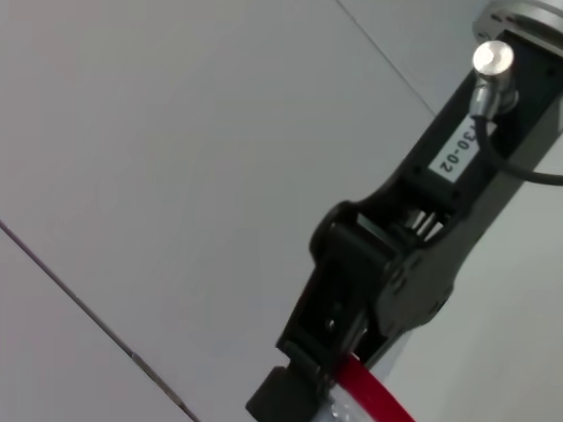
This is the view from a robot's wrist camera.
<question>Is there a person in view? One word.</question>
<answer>No</answer>
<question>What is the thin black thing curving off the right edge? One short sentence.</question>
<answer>It is a black cable.</answer>
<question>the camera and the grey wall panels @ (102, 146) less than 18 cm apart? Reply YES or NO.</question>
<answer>NO.</answer>
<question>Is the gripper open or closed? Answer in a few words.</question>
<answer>It appears closed.</answer>
